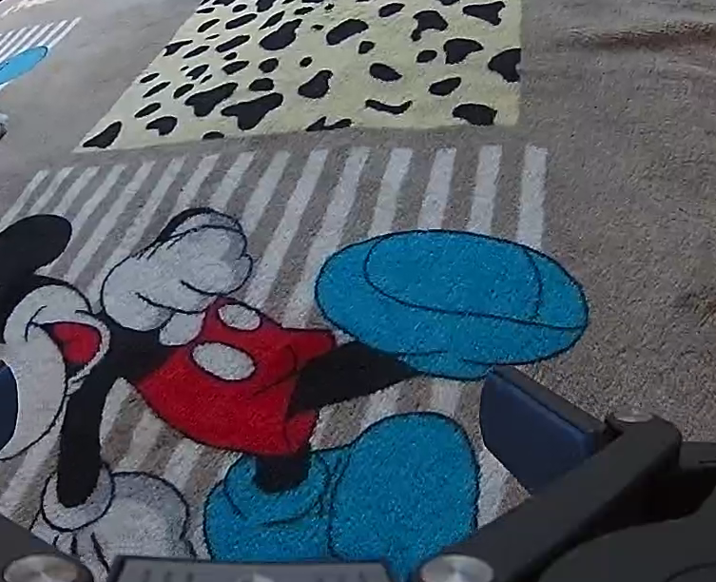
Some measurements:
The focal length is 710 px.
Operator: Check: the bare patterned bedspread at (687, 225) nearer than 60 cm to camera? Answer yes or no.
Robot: yes
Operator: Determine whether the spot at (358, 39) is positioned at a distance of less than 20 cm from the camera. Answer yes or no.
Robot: no
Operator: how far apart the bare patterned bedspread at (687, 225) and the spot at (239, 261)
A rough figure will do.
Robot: approx. 21 cm
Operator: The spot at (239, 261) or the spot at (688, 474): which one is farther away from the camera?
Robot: the spot at (239, 261)
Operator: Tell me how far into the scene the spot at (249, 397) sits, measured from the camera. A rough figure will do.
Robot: approx. 28 cm
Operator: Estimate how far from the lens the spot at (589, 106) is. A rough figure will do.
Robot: approx. 35 cm
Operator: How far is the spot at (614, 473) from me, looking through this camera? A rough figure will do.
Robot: approx. 8 cm
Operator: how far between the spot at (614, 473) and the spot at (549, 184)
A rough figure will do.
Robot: approx. 26 cm
